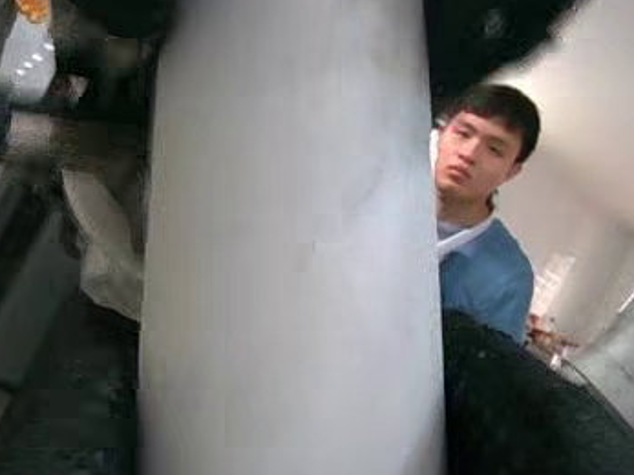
What is the depth value of point (172,61)?
Answer:
87 millimetres
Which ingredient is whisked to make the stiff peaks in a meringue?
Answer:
Egg whites
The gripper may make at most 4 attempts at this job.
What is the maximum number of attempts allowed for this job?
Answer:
The gripper may make at most 4 attempts.
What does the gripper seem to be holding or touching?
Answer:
Possibly the large pale object; contact isn't clear
Tell me the distance from the camera to the point located at (287,320).
Answer:
77 millimetres
what is distance of point (262,35) to the camera
Answer:
86 millimetres
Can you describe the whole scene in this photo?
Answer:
A large, smooth, pale grey-white object fills the middle of the view from top to bottom, with dark shapes on both sides. On the right, a person with short dark hair and a blue top with a white collar appears behind it. The view is tilted and a pale wall is visible in the background.
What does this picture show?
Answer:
It shows a close-up of a smooth pale object with a person in a blue top partly visible behind it.
Depth to point (211,461), please.
Answer:
74 millimetres
